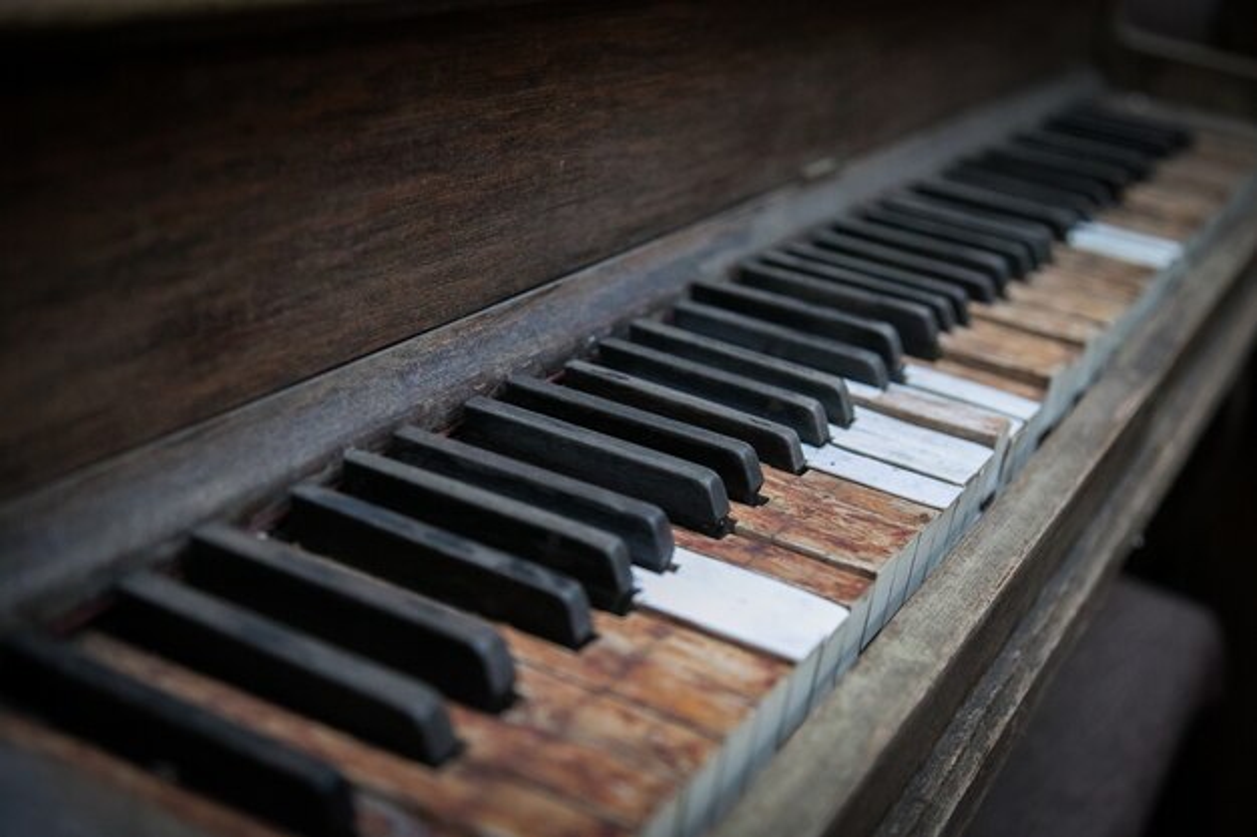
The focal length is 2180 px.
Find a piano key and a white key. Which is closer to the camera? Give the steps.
Piano key: at (280, 667), depth: about 45.4 cm
White key: at (739, 605), depth: about 51.0 cm
Compare the depths: 45.4 < 51.0
Answer: piano key
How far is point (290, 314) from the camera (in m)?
0.532
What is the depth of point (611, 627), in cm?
49.6
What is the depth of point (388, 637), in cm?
46.9
